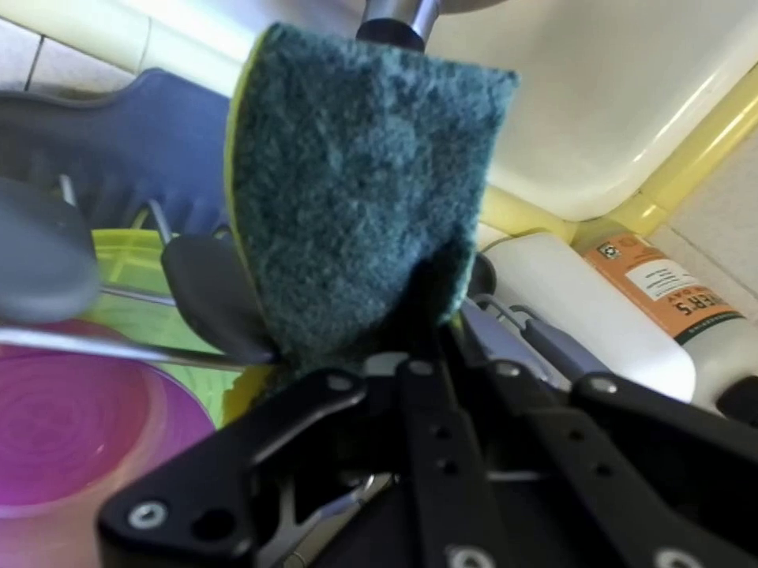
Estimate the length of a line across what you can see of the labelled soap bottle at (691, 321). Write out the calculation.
Actual size ≈ 13.2 cm
Edge pixels: (617, 224), (737, 381)
Apparent size = √((737 − 617)² + (381 − 224)²) = 198 px
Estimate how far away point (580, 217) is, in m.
0.420
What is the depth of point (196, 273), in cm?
16.8
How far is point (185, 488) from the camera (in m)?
0.089
